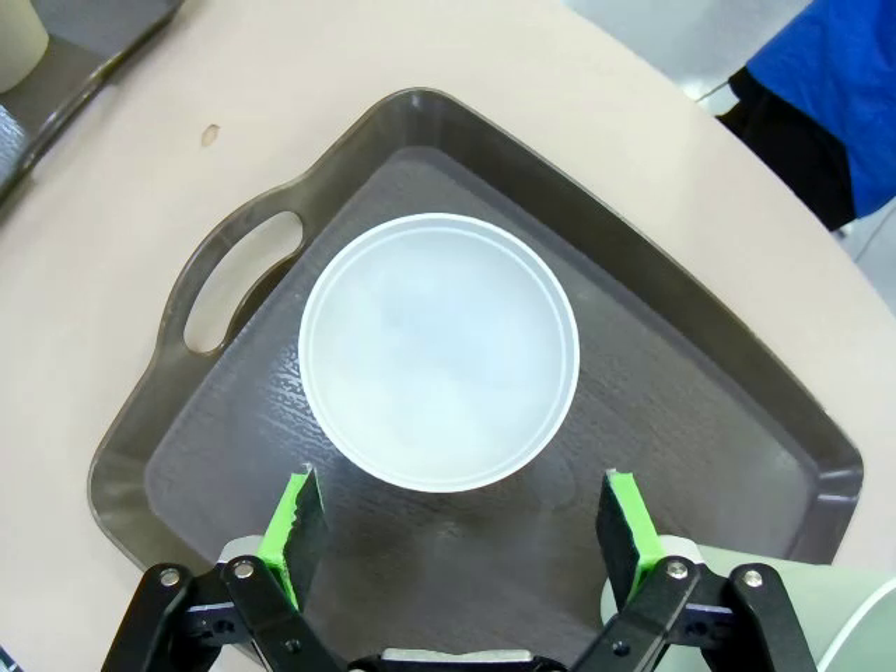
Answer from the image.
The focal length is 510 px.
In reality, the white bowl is 11 cm wide.
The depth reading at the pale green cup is 10 cm.
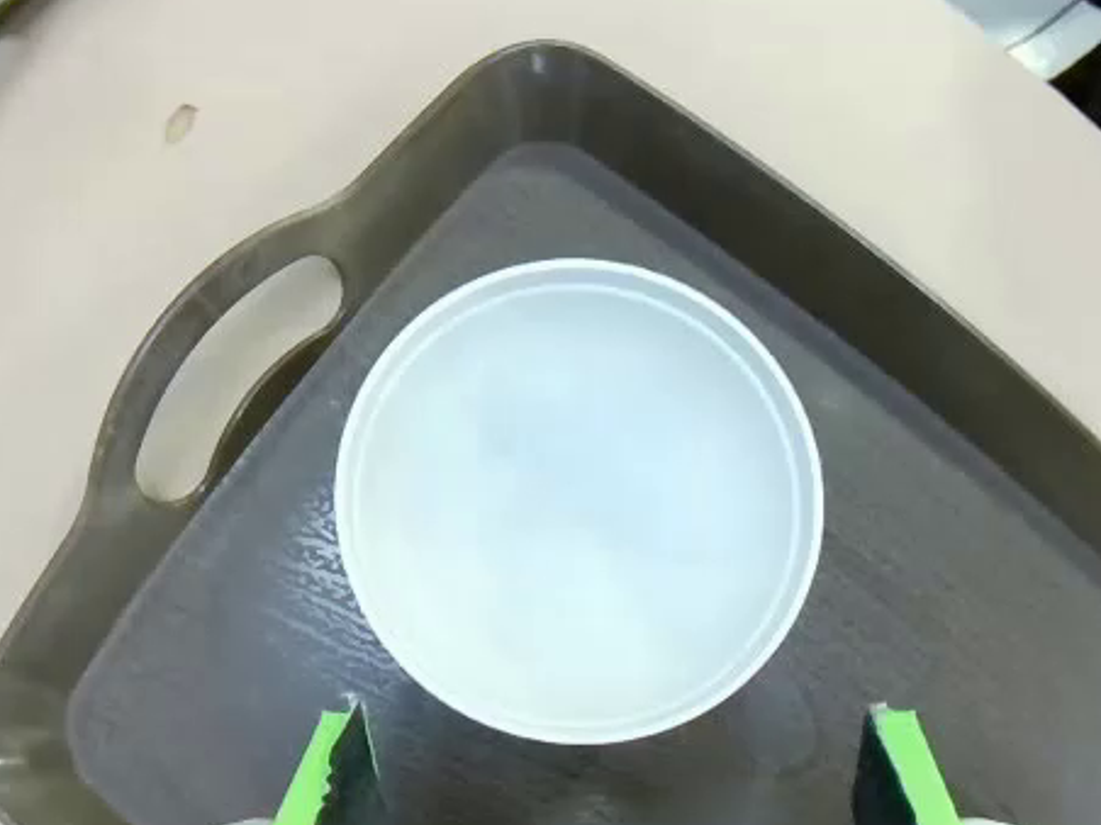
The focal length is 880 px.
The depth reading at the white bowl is 24 cm.
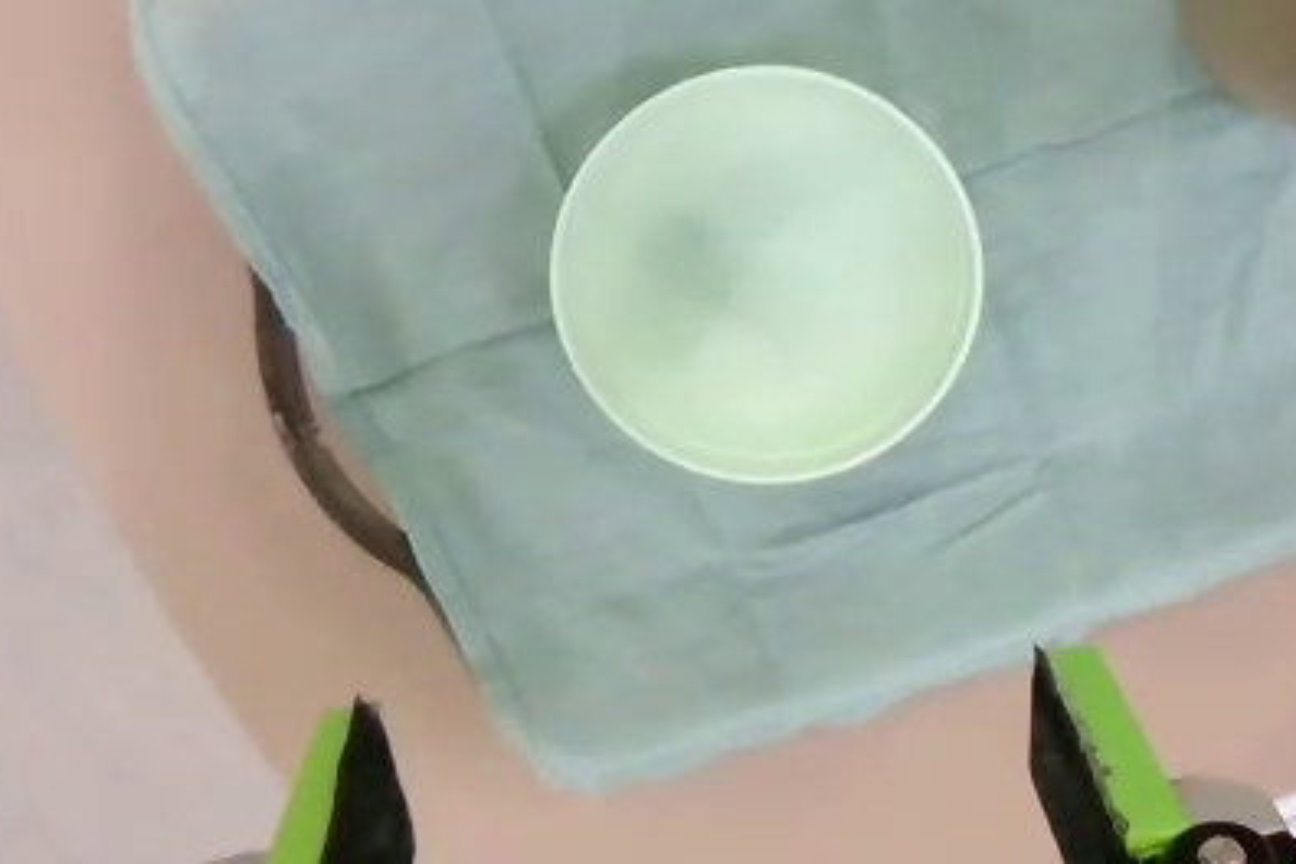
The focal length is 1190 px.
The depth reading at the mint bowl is 36 cm.
